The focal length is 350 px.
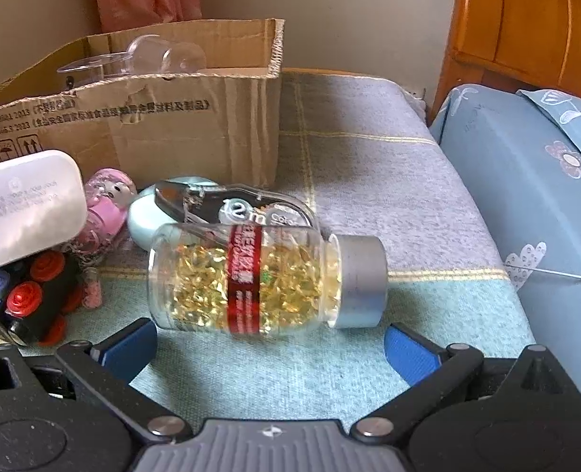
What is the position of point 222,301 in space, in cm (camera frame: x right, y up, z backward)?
(-2.4, -2.3, -12.3)

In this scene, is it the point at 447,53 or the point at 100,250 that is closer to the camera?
the point at 100,250

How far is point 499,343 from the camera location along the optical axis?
15.1cm

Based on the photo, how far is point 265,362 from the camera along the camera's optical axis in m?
0.142

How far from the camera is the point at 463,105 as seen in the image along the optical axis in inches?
29.67

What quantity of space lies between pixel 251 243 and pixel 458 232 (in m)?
0.146

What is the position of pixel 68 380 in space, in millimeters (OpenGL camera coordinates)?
(-57, -37, -72)

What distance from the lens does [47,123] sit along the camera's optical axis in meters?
0.171

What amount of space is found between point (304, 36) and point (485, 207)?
0.697 meters

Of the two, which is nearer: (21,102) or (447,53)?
(21,102)

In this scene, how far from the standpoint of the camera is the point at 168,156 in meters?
0.196

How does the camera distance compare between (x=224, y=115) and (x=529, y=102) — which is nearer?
(x=224, y=115)

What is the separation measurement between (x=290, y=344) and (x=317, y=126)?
0.208 metres

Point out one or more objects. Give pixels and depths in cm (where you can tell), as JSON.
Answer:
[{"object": "pink figurine", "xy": [108, 206], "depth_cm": 17.4}, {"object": "correction tape dispenser", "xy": [237, 211], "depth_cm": 17.2}, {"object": "box", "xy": [170, 130], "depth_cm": 18.4}, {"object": "wooden headboard", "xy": [569, 11]}, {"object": "white cable", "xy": [575, 276]}]

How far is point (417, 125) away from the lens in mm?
319

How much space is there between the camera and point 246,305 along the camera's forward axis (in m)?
0.123

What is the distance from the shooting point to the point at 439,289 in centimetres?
17.5

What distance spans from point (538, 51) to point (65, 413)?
112.4cm
